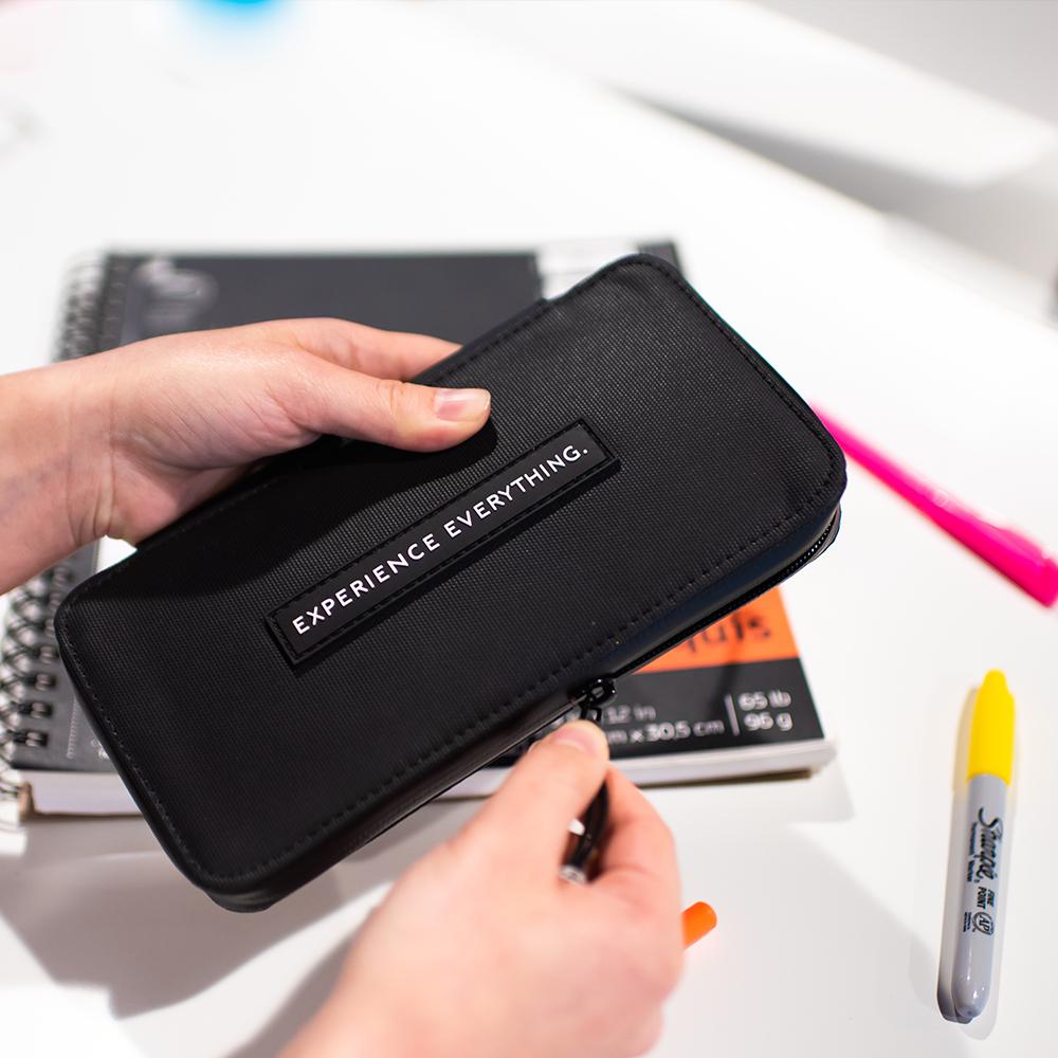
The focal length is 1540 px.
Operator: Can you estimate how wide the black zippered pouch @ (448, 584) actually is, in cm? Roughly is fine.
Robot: 10 cm
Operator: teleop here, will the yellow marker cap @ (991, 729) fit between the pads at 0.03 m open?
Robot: yes
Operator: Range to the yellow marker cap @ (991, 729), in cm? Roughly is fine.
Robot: 50 cm
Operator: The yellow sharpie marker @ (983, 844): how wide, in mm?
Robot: 12 mm
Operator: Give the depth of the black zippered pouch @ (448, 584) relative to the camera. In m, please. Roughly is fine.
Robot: 0.44 m
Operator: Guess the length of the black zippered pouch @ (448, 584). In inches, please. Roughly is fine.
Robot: 9 in
